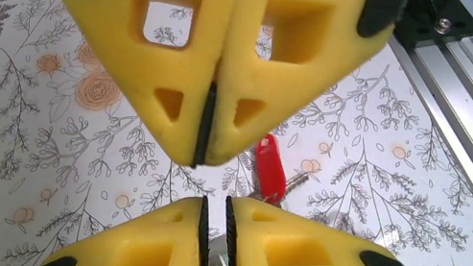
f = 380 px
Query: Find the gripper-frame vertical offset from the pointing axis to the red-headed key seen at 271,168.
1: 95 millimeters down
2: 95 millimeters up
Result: 1
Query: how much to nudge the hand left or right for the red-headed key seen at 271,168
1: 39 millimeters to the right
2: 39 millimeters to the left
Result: 1
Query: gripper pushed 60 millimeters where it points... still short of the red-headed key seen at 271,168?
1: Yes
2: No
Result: 1
